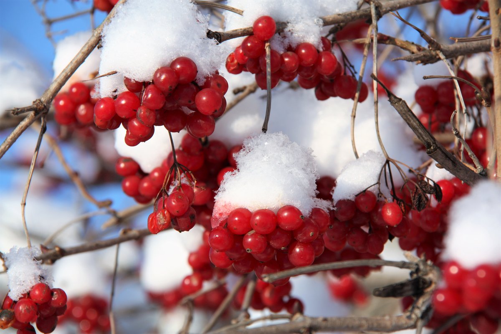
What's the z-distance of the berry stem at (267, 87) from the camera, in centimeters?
About 29.4 centimeters.

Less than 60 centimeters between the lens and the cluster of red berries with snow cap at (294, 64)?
Yep.

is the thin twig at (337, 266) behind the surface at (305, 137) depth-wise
Nope.

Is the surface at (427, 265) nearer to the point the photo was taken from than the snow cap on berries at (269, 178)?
Nope.

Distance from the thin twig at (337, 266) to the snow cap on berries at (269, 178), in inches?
About 1.6 inches.

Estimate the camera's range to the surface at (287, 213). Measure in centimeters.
About 27.2 centimeters.

